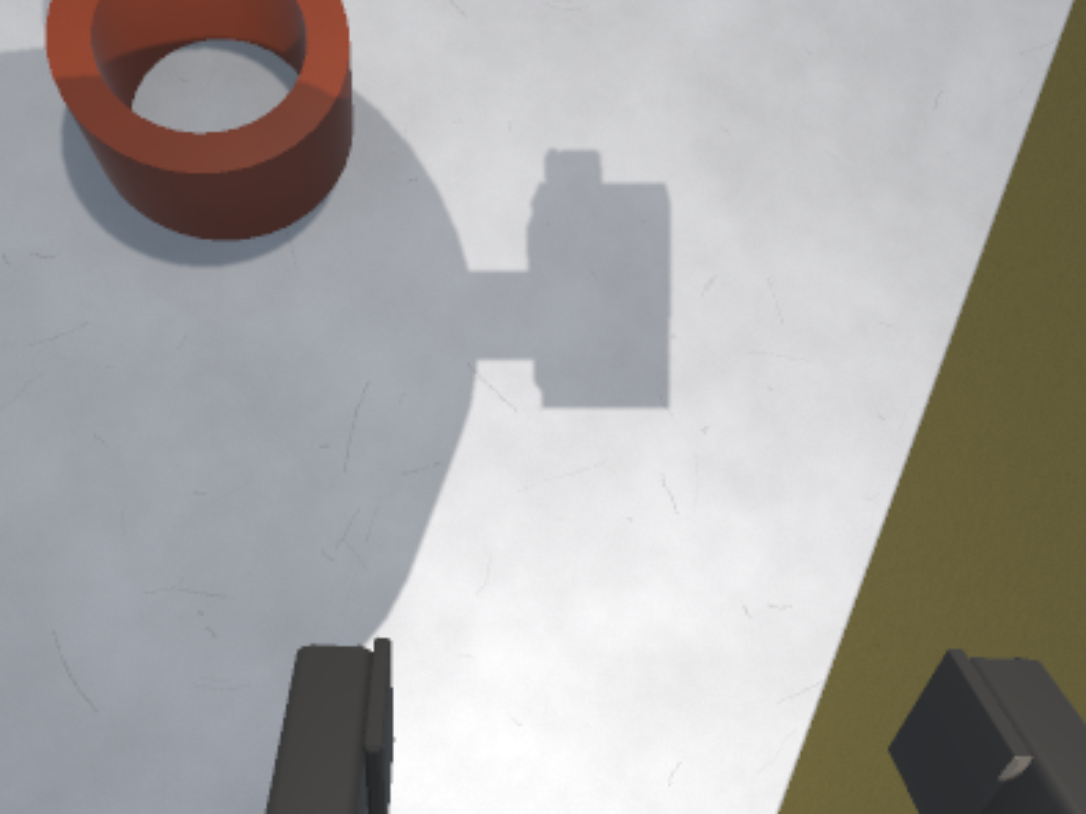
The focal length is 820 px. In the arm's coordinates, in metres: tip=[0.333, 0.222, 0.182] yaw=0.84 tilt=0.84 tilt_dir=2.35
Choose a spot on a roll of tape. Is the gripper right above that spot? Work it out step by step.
Roll of tape: at (182, 4)
Where the gripper would land if lowered vertically: (467, 663)
Error right in the picture ≈ -0.121 m
Error up in the picture ≈ 0.256 m
Picture right, in the arm's axes = (cos(yaw), sin(yaw)) = (cos(0.84), sin(0.84)) = (0.667, 0.745)
Picture up, in the arm's axes = (-sin(yaw), cos(yaw)) = (-0.745, 0.667)
Move = error right × picture right + error up × picture up = -0.121 × (0.667, 0.745) + 0.256 × (-0.745, 0.667) = (-0.271, 0.081) m
New position = tip + move = (0.333, 0.222) + (-0.271, 0.081) = (0.062, 0.303) m
Distance to move = √((-0.271)² + 0.081²) = 0.283 m
Lined up (within 0.02 m)? 0.283 ≥ 0.02, so no
